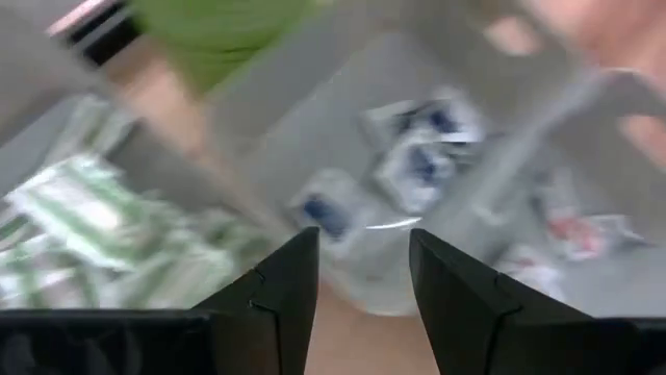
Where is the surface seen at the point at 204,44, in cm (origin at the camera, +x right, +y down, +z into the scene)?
(-6.3, -7.0, 16.2)

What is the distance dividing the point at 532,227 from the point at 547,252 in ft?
0.07

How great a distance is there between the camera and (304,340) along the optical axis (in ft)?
0.27

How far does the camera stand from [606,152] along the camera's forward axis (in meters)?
0.25

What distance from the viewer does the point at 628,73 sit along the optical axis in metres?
0.20

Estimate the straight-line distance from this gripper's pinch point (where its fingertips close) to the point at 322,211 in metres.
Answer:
0.12

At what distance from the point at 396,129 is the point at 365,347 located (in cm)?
15.1

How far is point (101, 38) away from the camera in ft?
0.71

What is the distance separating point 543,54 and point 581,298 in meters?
0.18

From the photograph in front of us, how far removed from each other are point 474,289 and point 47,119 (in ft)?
0.85

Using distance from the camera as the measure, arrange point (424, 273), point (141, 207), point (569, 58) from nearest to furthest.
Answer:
point (424, 273) < point (141, 207) < point (569, 58)

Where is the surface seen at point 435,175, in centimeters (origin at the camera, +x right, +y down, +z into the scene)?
(7.2, -1.1, 24.1)

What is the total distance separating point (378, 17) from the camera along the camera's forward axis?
0.24 metres

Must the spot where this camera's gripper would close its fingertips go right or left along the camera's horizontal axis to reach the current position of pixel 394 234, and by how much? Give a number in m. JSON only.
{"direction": "right", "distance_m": 0.031}

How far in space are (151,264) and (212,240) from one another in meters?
0.03

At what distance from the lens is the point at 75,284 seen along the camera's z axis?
0.16 meters

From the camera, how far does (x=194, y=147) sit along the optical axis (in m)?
0.23

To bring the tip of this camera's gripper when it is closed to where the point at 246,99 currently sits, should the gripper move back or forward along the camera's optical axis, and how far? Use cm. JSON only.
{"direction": "forward", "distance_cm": 7.6}

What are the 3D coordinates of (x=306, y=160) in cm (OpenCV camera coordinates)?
(-2.0, -2.0, 23.5)

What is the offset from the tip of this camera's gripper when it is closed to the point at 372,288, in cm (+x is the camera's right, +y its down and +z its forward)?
(1.4, 4.6, 11.6)

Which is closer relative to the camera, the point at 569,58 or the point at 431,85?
the point at 569,58

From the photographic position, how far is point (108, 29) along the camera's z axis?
21.9cm

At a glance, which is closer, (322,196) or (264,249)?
(264,249)

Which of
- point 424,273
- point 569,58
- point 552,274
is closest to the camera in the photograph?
point 424,273

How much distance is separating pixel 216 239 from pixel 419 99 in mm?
176

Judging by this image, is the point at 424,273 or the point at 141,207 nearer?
the point at 424,273

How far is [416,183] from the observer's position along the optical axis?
238 millimetres
